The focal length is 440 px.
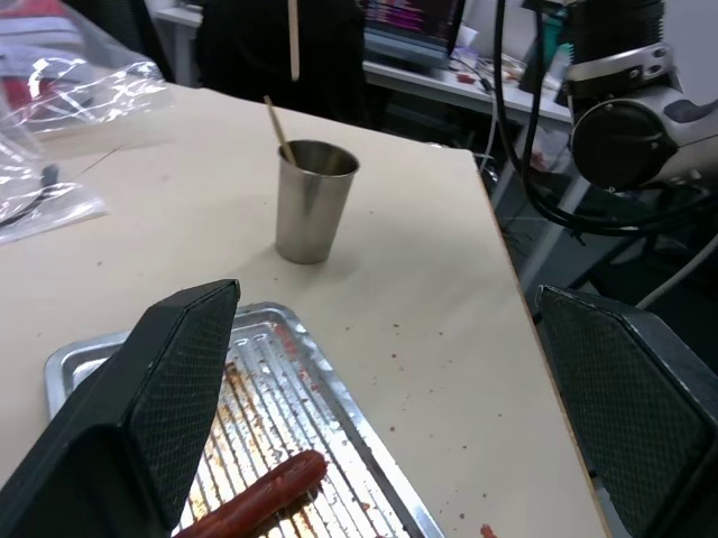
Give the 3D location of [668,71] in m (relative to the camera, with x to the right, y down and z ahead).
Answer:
(0.211, -0.132, 0.291)

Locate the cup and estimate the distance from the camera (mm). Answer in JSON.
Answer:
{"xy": [315, 204], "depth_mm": 337}

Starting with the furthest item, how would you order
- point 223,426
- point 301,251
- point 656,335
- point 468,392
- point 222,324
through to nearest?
point 301,251, point 468,392, point 223,426, point 222,324, point 656,335

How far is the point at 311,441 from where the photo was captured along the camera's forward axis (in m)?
0.229

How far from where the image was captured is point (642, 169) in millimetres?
293

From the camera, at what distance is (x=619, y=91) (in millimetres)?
296

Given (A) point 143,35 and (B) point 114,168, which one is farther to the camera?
(A) point 143,35

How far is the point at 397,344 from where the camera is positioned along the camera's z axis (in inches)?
12.08

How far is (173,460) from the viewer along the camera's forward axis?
68 millimetres

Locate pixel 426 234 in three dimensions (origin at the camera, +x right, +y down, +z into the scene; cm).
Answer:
(7.1, -3.3, 43.9)

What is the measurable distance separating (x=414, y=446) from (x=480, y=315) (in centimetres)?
14.5

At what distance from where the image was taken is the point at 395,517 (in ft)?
0.674

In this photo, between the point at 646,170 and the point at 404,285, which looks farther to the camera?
the point at 404,285

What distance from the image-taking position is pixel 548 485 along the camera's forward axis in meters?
0.242

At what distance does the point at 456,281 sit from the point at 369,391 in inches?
6.13

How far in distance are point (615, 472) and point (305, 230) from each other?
292 mm

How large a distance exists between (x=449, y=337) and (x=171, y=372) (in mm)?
278

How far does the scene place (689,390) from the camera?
0.060m
